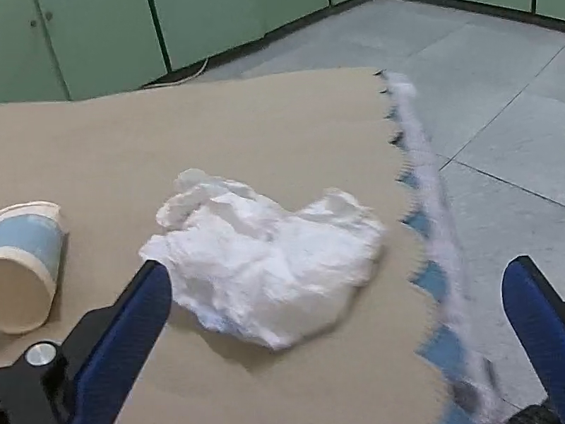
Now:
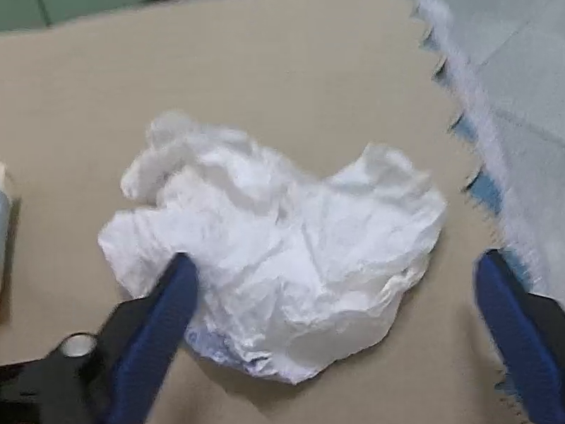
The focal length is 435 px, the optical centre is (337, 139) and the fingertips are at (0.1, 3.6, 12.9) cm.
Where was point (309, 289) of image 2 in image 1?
[283, 279]
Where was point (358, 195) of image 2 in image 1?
[320, 222]
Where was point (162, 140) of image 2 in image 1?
[186, 187]
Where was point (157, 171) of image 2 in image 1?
[182, 208]
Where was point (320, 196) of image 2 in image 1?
[293, 223]
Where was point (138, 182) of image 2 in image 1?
[168, 216]
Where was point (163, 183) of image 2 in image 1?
[187, 216]
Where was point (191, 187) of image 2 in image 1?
[206, 218]
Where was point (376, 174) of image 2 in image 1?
[335, 209]
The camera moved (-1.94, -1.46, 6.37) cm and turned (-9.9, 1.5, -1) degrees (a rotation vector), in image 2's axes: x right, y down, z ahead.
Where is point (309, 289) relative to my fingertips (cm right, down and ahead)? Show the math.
In image 1: (283, 279)
Lens distortion: small
With the camera's turn undone = (283, 279) rotated by (9.9, -1.5, 1) degrees = (272, 199)
Disparity in y = 199 - 289 = -90 px
Pixels from centre = 199 - 139 = 60 px
Depth = (focal length * move down - pixels from centre * move ahead) / disparity = (435 * (-1.46) - 60 * 6.37) / (-90) = (-635.1 - 382.2) / (-90) = -1017.3 / (-90) = 11.3 cm
Right of the camera ≈ -0.8 cm
Down from the camera ≈ 4.1 cm
Offset = (right, down, depth) - fingertips = (-0.8, 4.1, 11.3) - (0.1, 3.6, 12.9) = (-0.9, 0.5, -1.6) cm
Would closing now pinch that exact spot? yes
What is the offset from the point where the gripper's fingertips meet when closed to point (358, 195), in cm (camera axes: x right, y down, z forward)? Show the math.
In image 1: (320, 222)
Lens distortion: small
With the camera's turn undone = (320, 222) rotated by (9.9, -1.5, 1) degrees = (308, 146)
Disparity in x = 308 - 358 = -50 px
Pixels from centre = 308 - 337 = -29 px
Depth = (focal length * move right - pixels from centre * move ahead) / disparity = (435 * (-1.94) - (-29) * 6.37) / (-50) = (-843.9 - (-184.73)) / (-50) = -659.17 / (-50) = 13.2 cm
Right of the camera = (x - centre x) * depth / focal length = (358 - 337) * 13.2 / 435 = 0.6 cm
Down from the camera = (y - centre y) * depth / focal length = (195 - 139) * 13.2 / 435 = 1.7 cm
Offset = (right, down, depth) - fingertips = (0.6, 1.7, 13.2) - (0.1, 3.6, 12.9) = (0.5, -1.9, 0.3) cm
Would closing now pinch that exact spot? no
